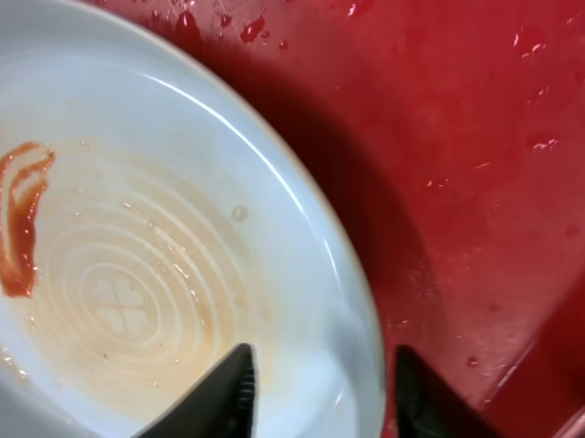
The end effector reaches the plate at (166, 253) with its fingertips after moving 4.3 centimetres left, 1.7 centimetres up and 2.2 centimetres forward.
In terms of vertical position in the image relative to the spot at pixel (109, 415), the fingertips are further up.
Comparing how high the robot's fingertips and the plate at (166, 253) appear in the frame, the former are lower.
